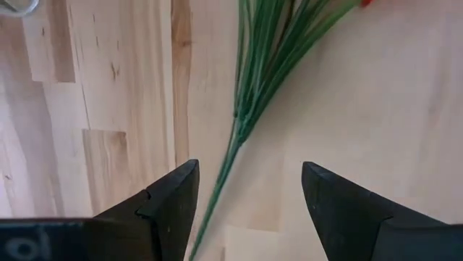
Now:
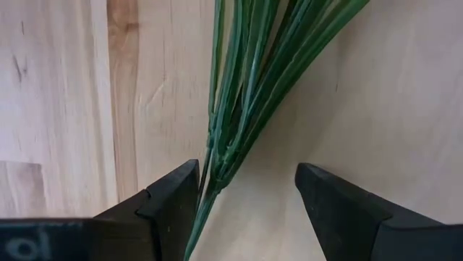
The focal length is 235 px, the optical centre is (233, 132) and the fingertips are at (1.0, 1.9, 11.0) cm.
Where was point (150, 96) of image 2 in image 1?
[198, 86]
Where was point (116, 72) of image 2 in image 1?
[176, 71]
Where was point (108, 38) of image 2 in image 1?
[172, 52]
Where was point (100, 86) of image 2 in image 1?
[166, 80]
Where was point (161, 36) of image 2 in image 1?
[204, 52]
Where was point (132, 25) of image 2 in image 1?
[187, 43]
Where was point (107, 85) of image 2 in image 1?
[170, 79]
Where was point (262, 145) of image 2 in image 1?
[268, 116]
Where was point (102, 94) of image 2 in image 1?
[168, 85]
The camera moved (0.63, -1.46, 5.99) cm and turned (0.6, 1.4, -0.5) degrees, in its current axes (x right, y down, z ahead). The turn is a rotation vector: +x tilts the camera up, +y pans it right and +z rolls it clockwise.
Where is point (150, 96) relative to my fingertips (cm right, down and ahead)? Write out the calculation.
Same point in image 1: (198, 86)
Lens distortion: small
Corrected for the turn = (198, 86) rotated by (-0.6, -1.4, 0.5) degrees = (193, 88)
Parallax in x = 193 − 150 = 43 px
Pixels from centre = 193 − 233 = -40 px
Depth = (focal length × move right − pixels from centre × move ahead) / parallax = (235 × 0.63 − (-40) × 5.99) / 43 = (148.05 − (-239.6)) / 43 = 387.65 / 43 = 9.0 cm
Right of the camera = (x − centre x) × depth / focal length = (150 − 233) × 9.0 / 235 = -3.2 cm
Down from the camera = (y − centre y) × depth / focal length = (96 − 132) × 9.0 / 235 = -1.4 cm
Offset = (right, down, depth) − fingertips = (-3.2, -1.4, 9.0) − (1.0, 1.9, 11.0) = (-4.2, -3.3, -2.0) cm
Between the fingers? no
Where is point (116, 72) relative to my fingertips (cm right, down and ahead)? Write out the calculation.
Same point in image 1: (176, 71)
Lens distortion: small
Corrected for the turn = (176, 71) rotated by (-0.6, -1.4, 0.5) degrees = (171, 73)
Parallax in x = 171 − 116 = 55 px
Pixels from centre = 171 − 233 = -62 px
Depth = (focal length × move right − pixels from centre × move ahead) / parallax = (235 × 0.63 − (-62) × 5.99) / 55 = (148.05 − (-371.38)) / 55 = 519.43 / 55 = 9.4 cm
Right of the camera = (x − centre x) × depth / focal length = (116 − 233) × 9.4 / 235 = -4.7 cm
Down from the camera = (y − centre y) × depth / focal length = (72 − 132) × 9.4 / 235 = -2.4 cm
Offset = (right, down, depth) − fingertips = (-4.7, -2.4, 9.4) − (1.0, 1.9, 11.0) = (-5.7, -4.3, -1.6) cm
Between the fingers? no
